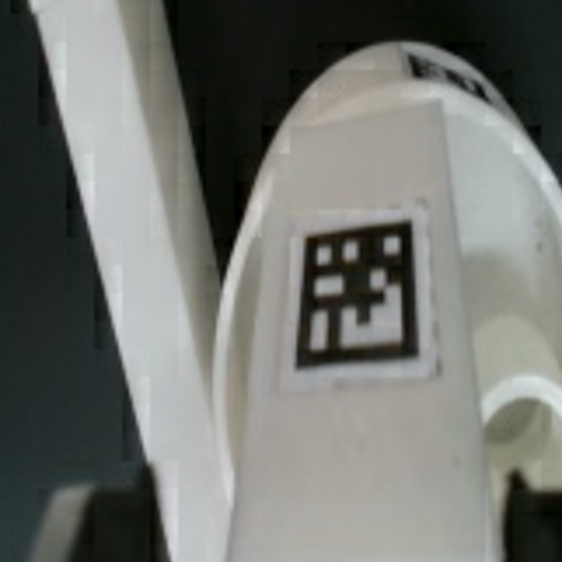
greater camera distance (point <253, 54>, point <116, 392>) = point <116, 392>
farther from viewpoint point <75, 218> vs point <270, 294> = point <75, 218>
point <54, 179> distance to camera = 17.5 centimetres
camera depth of point <532, 333> = 15.5 centimetres
line length point <270, 294> to point <532, 333> = 9.1 centimetres
distance point <253, 54> to point <343, 291> = 7.5 centimetres
